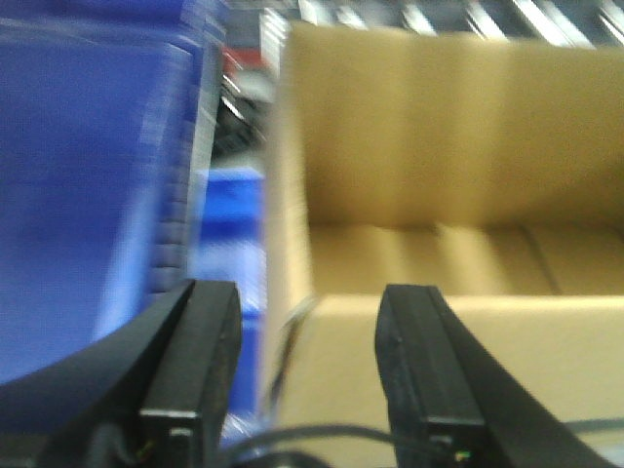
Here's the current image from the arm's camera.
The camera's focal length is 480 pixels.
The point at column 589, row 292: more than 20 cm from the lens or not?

yes

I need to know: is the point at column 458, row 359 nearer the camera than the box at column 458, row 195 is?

yes

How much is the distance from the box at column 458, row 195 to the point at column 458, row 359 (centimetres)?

44.9 cm

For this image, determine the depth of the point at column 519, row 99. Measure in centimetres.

44.8 cm

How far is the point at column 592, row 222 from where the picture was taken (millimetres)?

541 mm

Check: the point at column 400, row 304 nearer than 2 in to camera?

no

